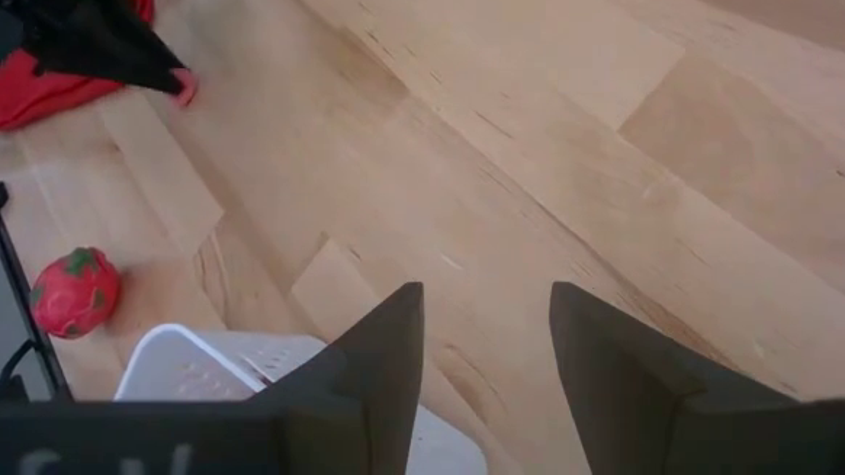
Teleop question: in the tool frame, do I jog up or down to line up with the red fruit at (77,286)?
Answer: It's down in the gripper's frame.
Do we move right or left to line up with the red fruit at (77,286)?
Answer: Hmm, left.
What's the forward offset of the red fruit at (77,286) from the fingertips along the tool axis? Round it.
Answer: About 18 centimetres, forward only.
